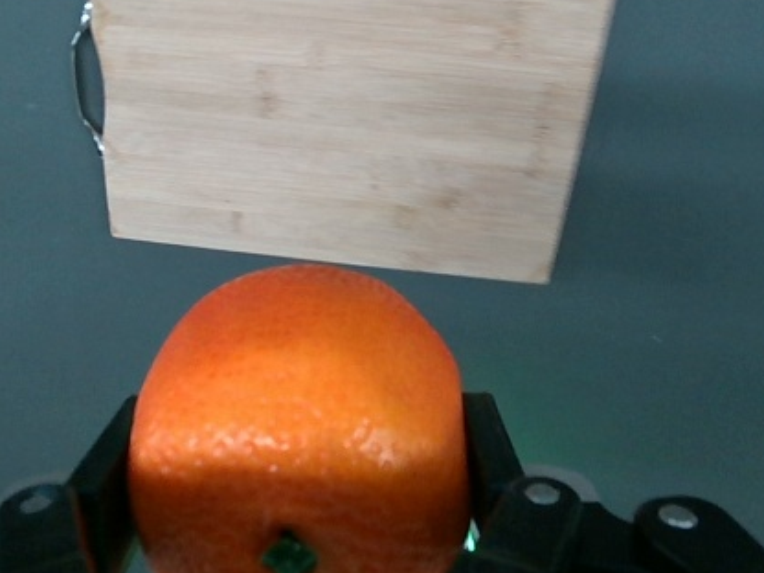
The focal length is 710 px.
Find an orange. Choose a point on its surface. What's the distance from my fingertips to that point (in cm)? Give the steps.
Where the fingertips would meet: pixel (311, 454), depth ≈ 16.4 cm
Orange: pixel (300, 480), depth ≈ 11.6 cm
Ahead = object depth - fingertip depth = 11.6 - 16.4 = -4.8 cm
Right of the fingertips ≈ 0.1 cm
Down from the fingertips ≈ -1.4 cm
Total distance = √(ahead² + right² + down²) = √((-4.8)² + 0.1² + (-1.4)²) = 5.0 cm
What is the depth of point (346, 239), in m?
0.524
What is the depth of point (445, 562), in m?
0.124
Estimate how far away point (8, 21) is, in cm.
48.3
